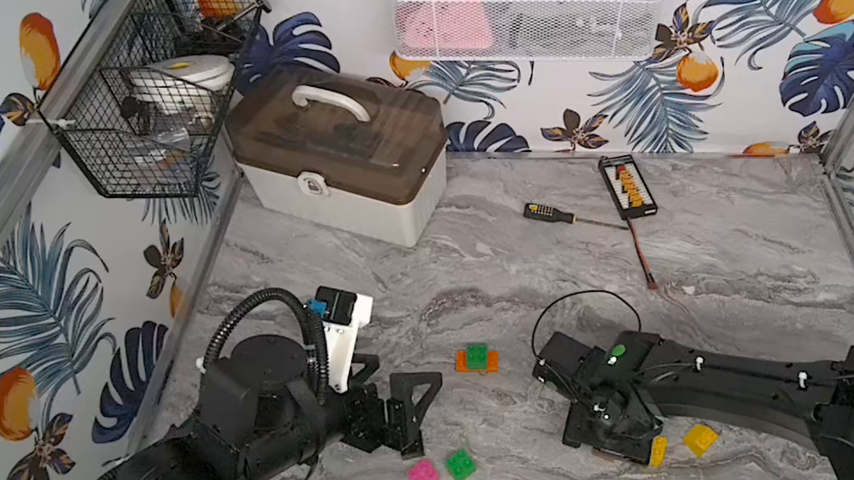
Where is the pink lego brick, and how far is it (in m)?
(423, 474), 0.835 m
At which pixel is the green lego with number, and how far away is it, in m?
(462, 465), 0.846 m
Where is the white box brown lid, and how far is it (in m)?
(360, 154), 0.942 m
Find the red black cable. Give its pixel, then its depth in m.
(650, 280), 1.050 m
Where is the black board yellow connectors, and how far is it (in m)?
(623, 177), 1.181 m
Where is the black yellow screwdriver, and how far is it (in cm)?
(531, 209), 111.9 cm
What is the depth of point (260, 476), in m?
0.499
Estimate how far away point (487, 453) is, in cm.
87.1
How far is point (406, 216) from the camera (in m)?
1.013
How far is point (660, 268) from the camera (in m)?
1.071
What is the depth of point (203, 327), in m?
0.997
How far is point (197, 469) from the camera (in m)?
0.469
